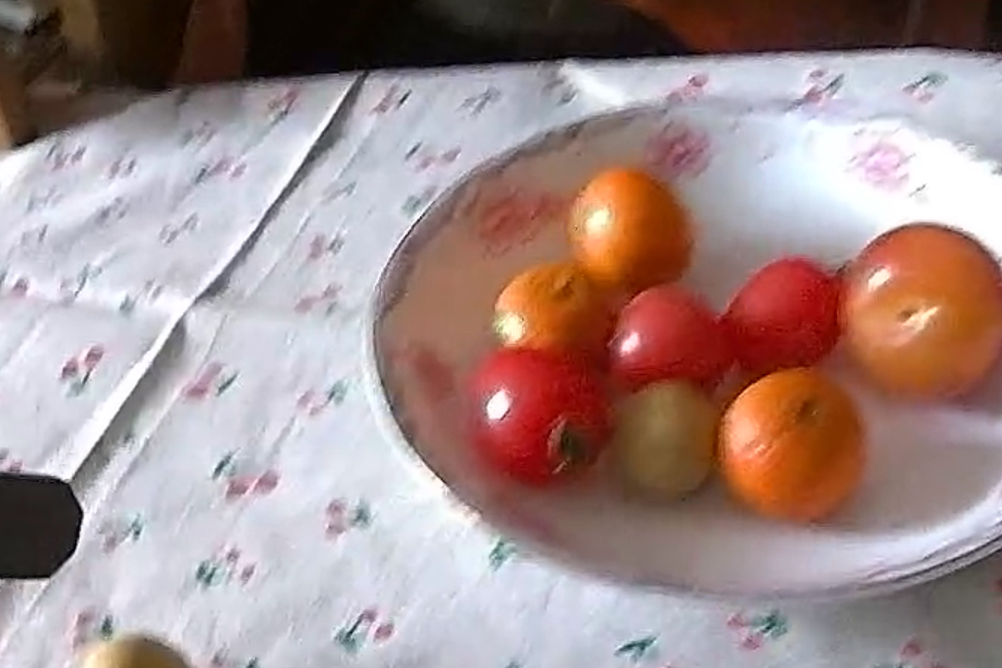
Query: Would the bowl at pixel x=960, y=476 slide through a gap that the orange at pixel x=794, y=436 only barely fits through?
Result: No.
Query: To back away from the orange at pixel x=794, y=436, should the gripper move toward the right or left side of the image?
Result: Left.
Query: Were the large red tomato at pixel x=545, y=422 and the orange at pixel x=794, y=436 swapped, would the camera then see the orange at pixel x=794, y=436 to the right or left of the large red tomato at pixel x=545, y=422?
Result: Left.
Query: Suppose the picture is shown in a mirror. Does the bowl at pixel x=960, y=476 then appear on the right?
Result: No.
